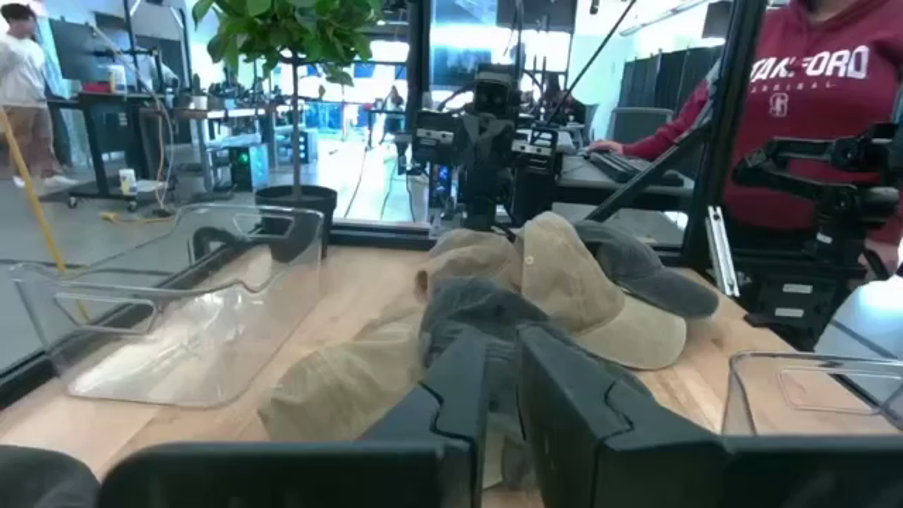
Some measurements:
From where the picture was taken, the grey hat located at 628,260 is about 517 mm away.
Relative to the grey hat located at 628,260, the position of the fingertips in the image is lower.
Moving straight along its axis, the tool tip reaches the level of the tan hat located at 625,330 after 325 mm.
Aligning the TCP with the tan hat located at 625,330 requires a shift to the right.
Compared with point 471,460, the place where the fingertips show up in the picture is higher.
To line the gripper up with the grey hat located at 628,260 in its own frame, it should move 185 mm right and 122 mm down.
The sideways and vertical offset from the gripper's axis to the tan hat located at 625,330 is 166 mm right and 177 mm down.
